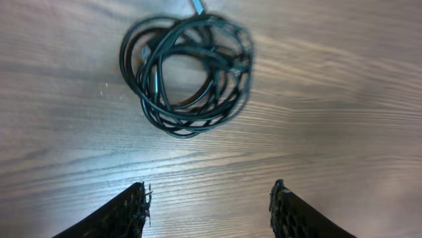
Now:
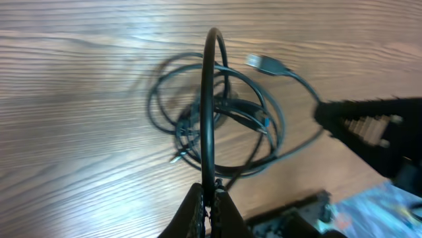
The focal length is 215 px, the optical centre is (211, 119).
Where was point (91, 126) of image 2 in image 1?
[97, 114]
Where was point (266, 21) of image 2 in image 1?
[336, 24]
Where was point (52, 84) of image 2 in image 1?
[58, 56]
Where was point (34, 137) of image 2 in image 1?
[28, 114]
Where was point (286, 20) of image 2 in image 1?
[361, 27]
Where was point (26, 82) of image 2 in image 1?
[28, 47]
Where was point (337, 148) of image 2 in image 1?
[382, 194]
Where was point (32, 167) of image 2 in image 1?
[21, 148]
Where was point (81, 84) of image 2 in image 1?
[93, 62]
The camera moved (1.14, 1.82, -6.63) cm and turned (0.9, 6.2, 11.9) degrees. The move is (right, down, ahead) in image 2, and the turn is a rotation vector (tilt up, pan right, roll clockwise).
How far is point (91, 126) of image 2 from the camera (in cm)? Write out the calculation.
Same point in image 1: (97, 114)
Lens distortion: small
Corrected for the turn = (97, 114) rotated by (-0.9, -6.2, -11.9) degrees = (67, 145)
Disparity in x = 67 - 91 = -24 px
Pixels from centre = 67 - 211 = -144 px
Depth = (focal length * move right - pixels from centre * move ahead) / disparity = (215 * 1.14 - (-144) * (-6.63)) / (-24) = (245.1 - 954.72) / (-24) = -709.62 / (-24) = 29.6 cm
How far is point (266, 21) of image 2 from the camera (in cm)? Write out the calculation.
Same point in image 1: (336, 24)
Lens distortion: small
Corrected for the turn = (336, 24) rotated by (-0.9, -6.2, -11.9) degrees = (286, 12)
Disparity in x = 286 - 266 = 20 px
Pixels from centre = 286 - 211 = 75 px
Depth = (focal length * move right - pixels from centre * move ahead) / disparity = (215 * 1.14 - 75 * (-6.63)) / 20 = (245.1 - (-497.25)) / 20 = 742.35 / 20 = 37.1 cm
